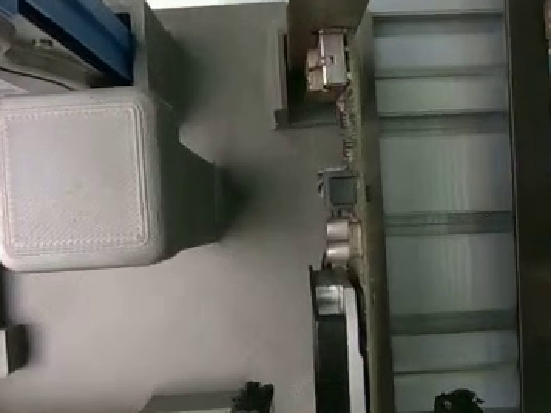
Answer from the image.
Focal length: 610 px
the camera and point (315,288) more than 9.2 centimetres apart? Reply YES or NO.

YES.

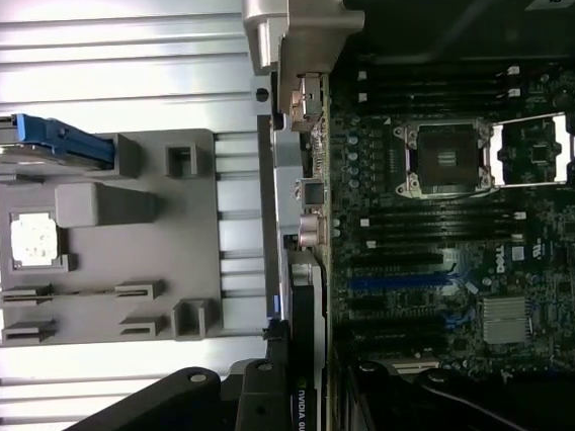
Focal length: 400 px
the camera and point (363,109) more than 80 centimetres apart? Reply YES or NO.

NO.

